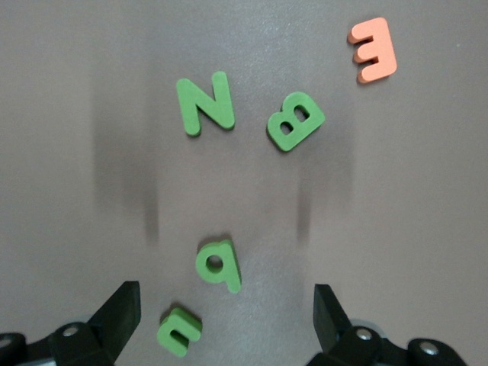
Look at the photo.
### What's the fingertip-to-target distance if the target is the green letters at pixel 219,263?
2.8cm

